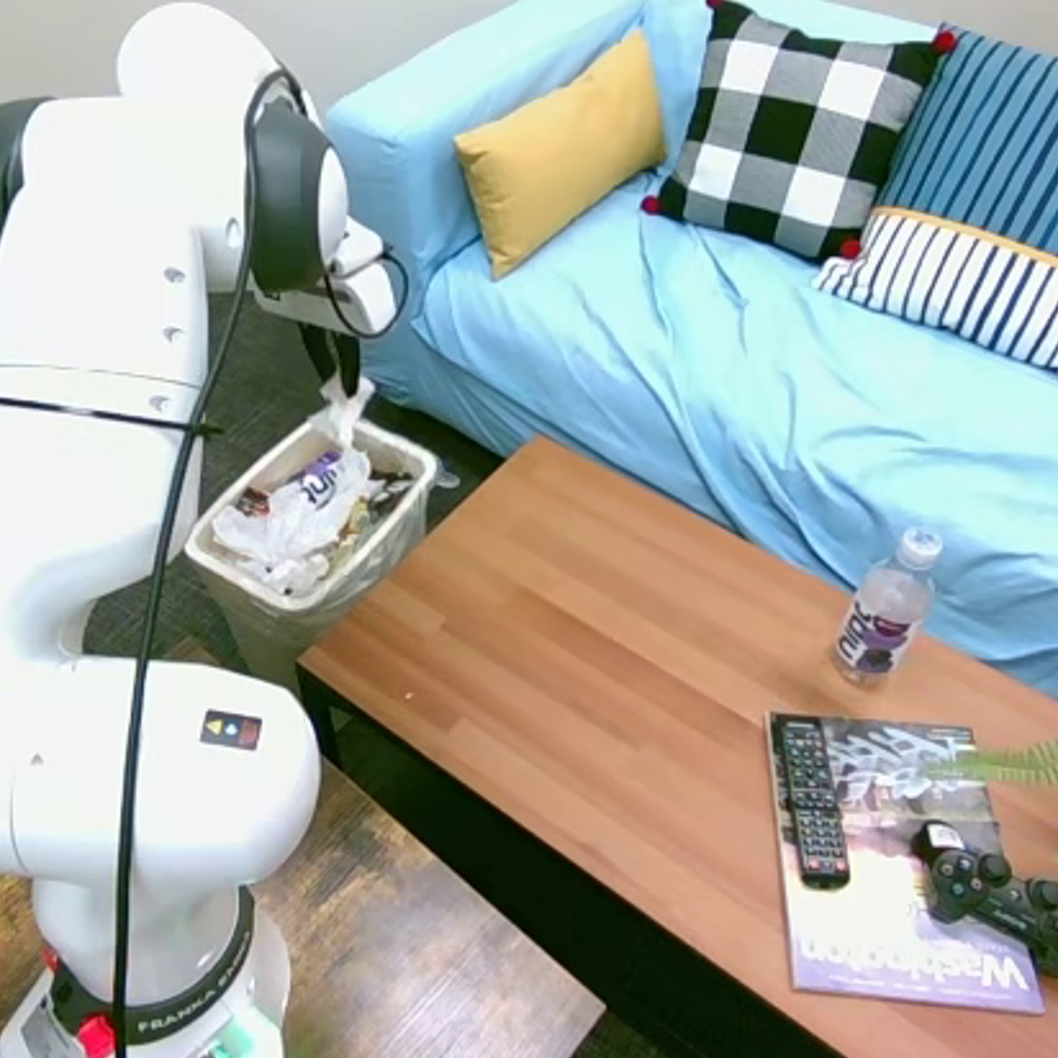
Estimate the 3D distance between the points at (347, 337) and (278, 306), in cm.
9.8
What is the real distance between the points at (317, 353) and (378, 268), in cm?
16.0
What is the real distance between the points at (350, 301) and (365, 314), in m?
0.026
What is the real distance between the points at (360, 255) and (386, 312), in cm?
6.8
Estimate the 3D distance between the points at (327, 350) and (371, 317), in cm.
13.5
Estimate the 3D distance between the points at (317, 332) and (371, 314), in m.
0.122
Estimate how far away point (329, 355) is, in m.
1.188
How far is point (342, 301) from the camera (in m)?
1.080
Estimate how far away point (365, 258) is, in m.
1.048
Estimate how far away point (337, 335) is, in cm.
113.2
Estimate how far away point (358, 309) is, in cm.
106.7
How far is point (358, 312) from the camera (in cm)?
107.0
